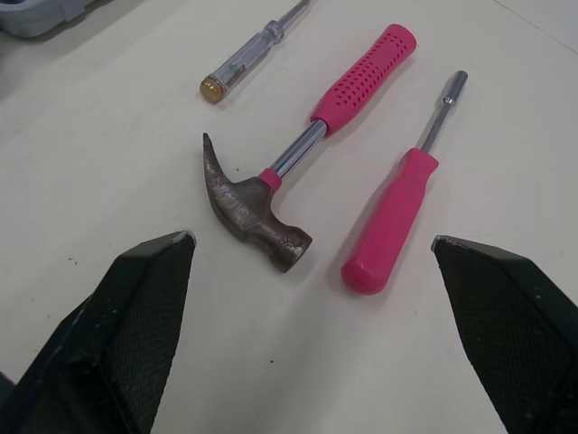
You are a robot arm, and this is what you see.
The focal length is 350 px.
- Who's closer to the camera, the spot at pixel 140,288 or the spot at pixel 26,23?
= spot at pixel 140,288
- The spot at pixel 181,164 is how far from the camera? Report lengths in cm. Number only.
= 17.2
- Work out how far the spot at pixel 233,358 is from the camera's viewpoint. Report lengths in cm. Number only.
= 14.4
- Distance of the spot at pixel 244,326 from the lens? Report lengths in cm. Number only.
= 15.0
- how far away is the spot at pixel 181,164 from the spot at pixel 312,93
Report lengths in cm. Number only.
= 8.7
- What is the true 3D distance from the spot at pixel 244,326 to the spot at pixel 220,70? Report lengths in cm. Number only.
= 13.3
